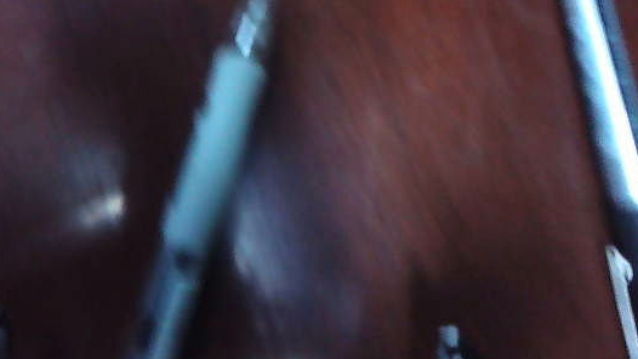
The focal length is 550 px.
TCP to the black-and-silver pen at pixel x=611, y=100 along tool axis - 4.8 cm
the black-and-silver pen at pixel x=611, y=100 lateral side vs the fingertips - right
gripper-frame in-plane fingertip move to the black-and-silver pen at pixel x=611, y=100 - 8.5 cm right, 2.2 cm up
